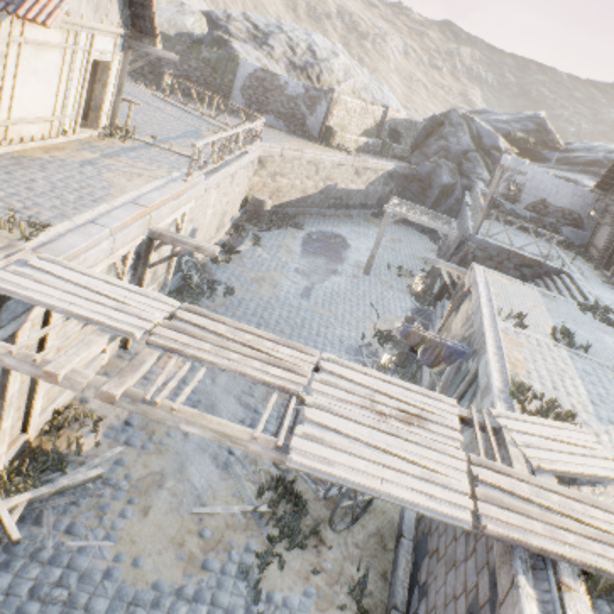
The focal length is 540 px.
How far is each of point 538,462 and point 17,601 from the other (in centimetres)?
679

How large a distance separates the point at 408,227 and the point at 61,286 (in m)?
28.4

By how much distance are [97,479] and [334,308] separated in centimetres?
1044

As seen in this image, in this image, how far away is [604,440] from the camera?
28.2ft

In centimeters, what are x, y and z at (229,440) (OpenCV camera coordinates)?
(-77, 136, 602)

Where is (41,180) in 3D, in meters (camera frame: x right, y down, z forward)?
(-5.37, -2.68, 11.57)

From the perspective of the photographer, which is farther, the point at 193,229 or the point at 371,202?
the point at 371,202

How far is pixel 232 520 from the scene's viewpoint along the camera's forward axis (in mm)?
9609

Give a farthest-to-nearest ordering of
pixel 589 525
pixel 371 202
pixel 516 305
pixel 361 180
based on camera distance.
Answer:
pixel 371 202
pixel 361 180
pixel 516 305
pixel 589 525

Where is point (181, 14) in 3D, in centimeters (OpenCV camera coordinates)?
(-781, -1863, 3345)

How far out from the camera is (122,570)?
329 inches

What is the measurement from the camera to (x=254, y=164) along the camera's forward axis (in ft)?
78.4

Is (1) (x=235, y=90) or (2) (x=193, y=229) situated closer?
(2) (x=193, y=229)

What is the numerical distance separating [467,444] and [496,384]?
3.94ft

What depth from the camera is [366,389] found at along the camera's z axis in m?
7.40

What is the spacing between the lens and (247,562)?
29.5 feet

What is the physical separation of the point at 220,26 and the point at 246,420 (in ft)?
110

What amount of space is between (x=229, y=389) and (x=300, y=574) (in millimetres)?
4714

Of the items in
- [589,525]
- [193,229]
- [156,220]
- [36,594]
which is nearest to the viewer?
[589,525]

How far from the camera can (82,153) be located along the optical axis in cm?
1424

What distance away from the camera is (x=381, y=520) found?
34.5 ft

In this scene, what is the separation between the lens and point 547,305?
49.1 feet

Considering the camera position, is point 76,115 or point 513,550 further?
point 76,115
